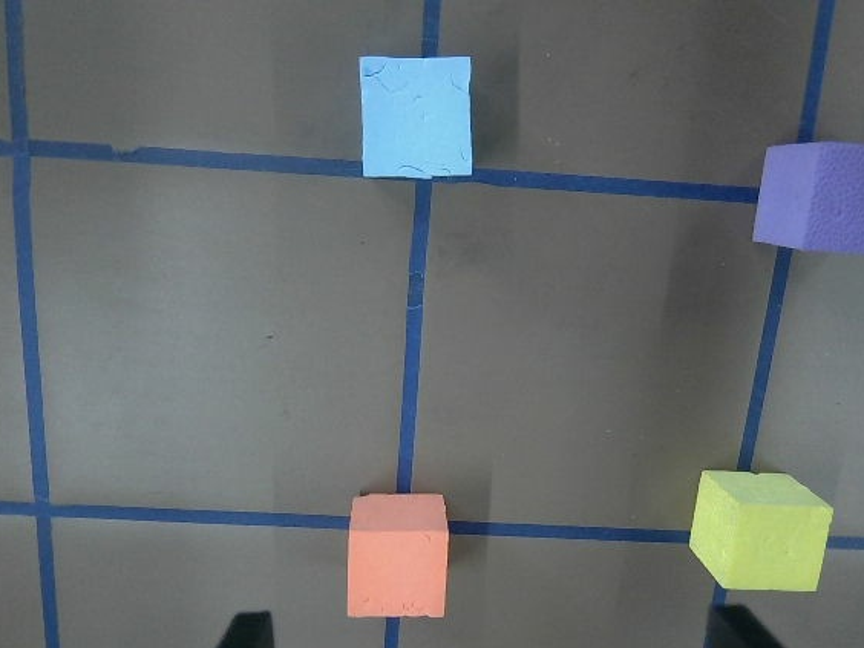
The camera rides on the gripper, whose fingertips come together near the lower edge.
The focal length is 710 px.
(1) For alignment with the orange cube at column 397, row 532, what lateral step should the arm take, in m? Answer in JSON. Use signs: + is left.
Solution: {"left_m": 0.035}
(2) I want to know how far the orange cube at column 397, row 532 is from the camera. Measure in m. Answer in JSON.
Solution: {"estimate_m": 0.432}
